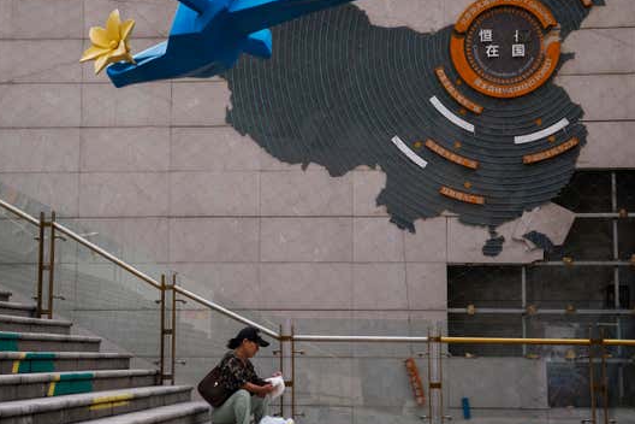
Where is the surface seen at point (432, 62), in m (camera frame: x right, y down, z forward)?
(1.41, -1.84, 11.77)

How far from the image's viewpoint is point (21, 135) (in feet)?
39.5

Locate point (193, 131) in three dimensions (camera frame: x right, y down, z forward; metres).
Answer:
(-1.56, -1.00, 11.97)

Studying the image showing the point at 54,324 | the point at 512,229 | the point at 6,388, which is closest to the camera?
the point at 6,388

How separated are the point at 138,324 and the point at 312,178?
348 cm

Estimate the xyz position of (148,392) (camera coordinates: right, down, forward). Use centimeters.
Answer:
(-137, 146, 770)

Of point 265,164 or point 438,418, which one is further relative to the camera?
point 265,164

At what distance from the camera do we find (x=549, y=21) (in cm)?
1174

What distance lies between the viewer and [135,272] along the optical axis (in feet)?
30.3

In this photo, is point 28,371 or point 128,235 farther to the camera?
point 128,235

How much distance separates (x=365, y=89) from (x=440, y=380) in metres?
4.05

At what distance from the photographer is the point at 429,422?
9.14 metres

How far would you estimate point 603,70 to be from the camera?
11.7 m

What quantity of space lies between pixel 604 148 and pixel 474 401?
4.11 meters

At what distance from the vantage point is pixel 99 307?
30.0 feet

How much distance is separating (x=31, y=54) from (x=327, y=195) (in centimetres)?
421

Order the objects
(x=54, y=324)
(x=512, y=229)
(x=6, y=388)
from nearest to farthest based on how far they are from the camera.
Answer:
(x=6, y=388), (x=54, y=324), (x=512, y=229)

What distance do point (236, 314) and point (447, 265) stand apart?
3.44 m

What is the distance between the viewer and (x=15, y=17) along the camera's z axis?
12.2 meters

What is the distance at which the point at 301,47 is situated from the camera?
11897 mm

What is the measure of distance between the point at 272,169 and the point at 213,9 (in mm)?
8640

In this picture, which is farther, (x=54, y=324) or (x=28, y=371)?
(x=54, y=324)

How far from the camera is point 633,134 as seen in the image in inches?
458
